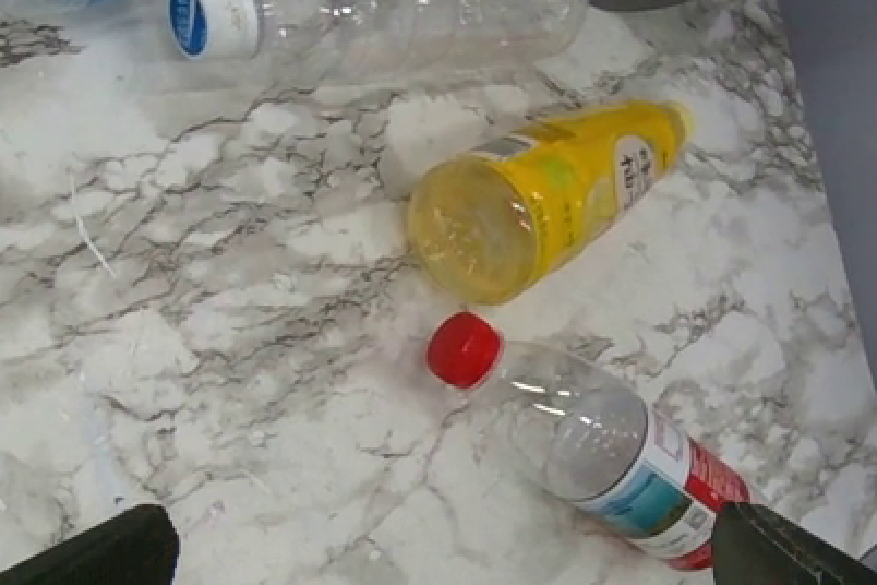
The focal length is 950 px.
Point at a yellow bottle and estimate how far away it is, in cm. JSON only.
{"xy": [513, 206], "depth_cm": 40.1}
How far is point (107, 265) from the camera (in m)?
0.353
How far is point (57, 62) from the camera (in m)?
0.350
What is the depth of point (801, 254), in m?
0.695
